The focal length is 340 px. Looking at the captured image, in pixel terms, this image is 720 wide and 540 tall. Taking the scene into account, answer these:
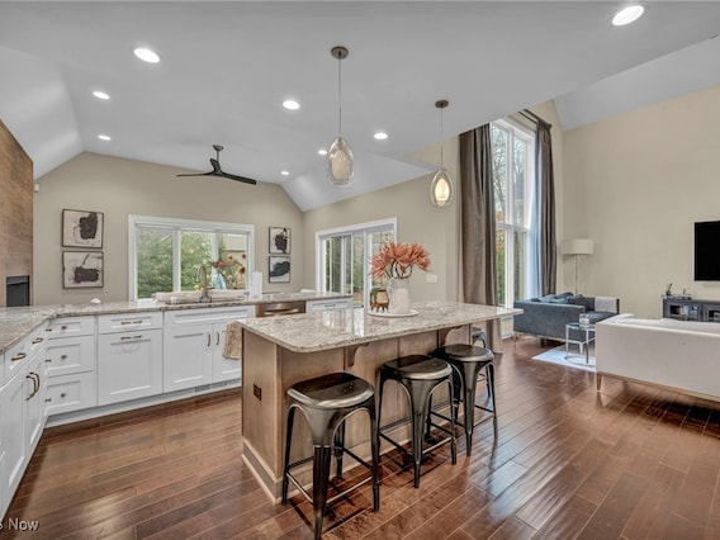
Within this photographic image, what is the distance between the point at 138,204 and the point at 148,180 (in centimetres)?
43

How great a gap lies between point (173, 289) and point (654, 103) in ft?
31.1

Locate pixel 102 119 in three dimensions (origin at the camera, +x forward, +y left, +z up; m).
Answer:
(4.04, 2.96, 1.73)

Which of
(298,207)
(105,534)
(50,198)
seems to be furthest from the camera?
(298,207)

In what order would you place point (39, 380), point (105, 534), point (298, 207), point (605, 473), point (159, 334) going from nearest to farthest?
point (105, 534)
point (605, 473)
point (39, 380)
point (159, 334)
point (298, 207)

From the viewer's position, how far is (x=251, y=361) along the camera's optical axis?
2232 millimetres

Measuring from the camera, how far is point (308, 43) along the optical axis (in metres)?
2.06

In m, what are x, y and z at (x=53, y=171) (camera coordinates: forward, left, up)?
(4.86, 4.20, 1.36)

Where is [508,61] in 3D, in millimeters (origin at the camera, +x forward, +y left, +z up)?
(2195, -987, 1376)

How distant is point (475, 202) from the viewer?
4744 millimetres

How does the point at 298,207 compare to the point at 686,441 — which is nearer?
the point at 686,441

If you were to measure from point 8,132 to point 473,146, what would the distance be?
4.96m

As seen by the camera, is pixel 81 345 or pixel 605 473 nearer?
pixel 605 473

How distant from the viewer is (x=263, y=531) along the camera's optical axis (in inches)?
66.8

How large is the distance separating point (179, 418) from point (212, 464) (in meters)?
0.89

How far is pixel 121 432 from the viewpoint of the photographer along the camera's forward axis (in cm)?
273

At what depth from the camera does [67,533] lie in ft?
5.64

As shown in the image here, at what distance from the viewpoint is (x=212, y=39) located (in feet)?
6.71

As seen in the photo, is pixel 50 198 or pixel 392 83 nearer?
pixel 392 83

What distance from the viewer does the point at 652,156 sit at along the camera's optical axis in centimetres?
624

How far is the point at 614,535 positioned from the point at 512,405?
1.55 m

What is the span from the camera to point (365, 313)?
2600mm

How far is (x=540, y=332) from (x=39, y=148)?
6906mm
